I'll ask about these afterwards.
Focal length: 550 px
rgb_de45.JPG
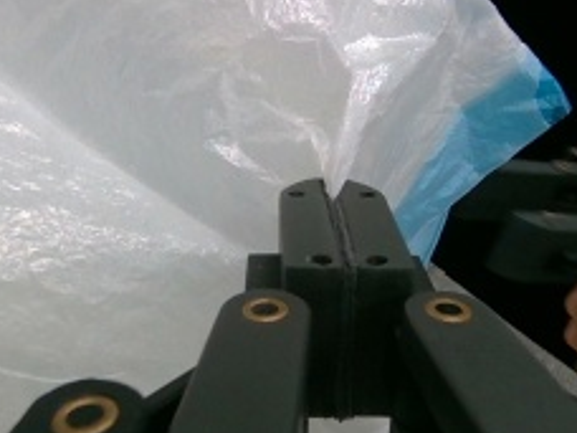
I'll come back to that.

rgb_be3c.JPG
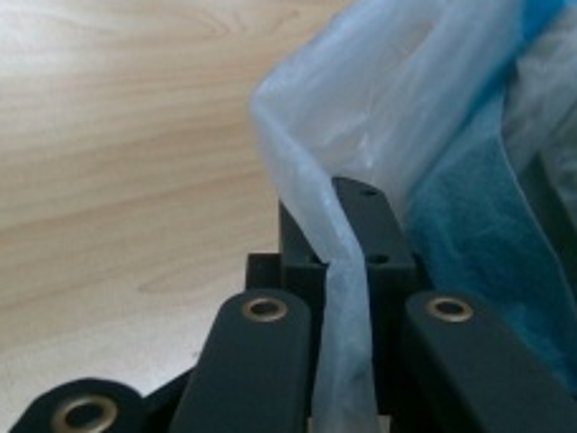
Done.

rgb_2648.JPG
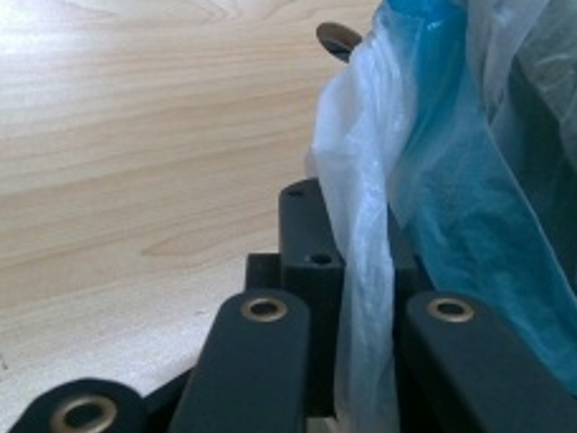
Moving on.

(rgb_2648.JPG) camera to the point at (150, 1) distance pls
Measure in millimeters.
367 millimeters.
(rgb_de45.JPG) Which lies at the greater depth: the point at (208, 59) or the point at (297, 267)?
The point at (208, 59).
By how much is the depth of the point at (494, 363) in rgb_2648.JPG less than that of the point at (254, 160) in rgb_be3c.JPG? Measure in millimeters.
250 millimeters.
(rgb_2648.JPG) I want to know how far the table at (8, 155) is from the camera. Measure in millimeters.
255 millimeters.
